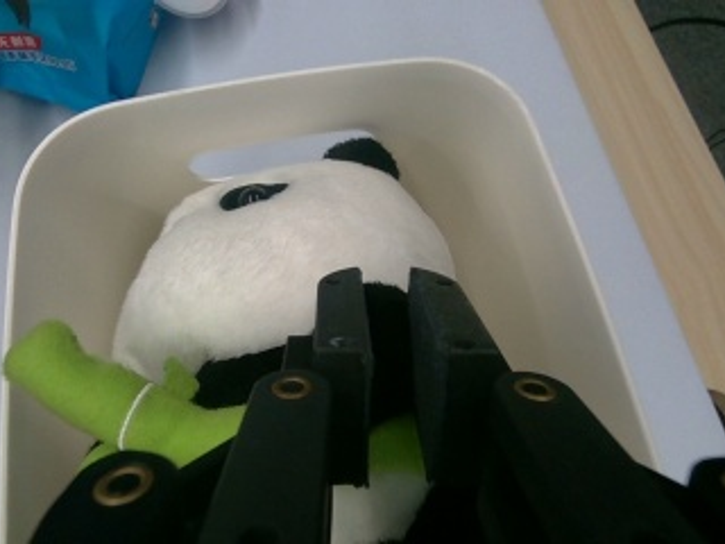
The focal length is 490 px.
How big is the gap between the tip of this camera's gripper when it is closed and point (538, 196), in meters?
0.094

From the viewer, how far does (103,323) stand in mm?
199

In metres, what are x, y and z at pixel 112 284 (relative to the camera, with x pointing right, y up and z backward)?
(-0.109, -0.005, -0.208)

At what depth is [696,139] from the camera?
1.273ft

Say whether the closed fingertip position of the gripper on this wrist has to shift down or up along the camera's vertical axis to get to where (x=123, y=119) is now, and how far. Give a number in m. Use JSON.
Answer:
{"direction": "up", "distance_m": 0.062}

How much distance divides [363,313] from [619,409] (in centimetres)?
11.1

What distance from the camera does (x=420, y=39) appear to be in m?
0.369

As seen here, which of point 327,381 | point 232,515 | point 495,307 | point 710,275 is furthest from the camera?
point 710,275

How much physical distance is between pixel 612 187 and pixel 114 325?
31.8 cm

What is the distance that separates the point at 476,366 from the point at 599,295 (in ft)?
0.333

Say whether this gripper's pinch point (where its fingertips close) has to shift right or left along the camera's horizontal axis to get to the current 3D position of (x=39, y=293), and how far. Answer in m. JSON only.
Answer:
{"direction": "left", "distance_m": 0.112}

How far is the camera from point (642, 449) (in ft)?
0.492

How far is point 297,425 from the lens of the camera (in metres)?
0.062

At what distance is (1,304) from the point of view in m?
0.292

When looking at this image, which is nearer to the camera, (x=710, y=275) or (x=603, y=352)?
(x=603, y=352)

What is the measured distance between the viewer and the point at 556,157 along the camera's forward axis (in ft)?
1.137

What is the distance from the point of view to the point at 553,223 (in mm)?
173

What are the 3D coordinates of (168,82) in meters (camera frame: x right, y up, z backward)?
(-0.139, 0.136, -0.345)

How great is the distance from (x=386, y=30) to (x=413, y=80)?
8.32 inches

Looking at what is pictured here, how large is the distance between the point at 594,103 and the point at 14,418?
41.4cm

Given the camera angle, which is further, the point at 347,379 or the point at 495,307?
the point at 495,307

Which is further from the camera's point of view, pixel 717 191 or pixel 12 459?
pixel 717 191

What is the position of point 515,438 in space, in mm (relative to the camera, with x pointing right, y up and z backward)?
(19, -21, -62)

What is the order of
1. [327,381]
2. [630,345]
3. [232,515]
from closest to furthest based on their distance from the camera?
[232,515]
[327,381]
[630,345]

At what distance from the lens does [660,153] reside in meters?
0.382

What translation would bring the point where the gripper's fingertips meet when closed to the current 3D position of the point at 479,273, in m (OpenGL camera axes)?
(0.052, 0.006, -0.122)

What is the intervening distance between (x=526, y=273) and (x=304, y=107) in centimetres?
10.9
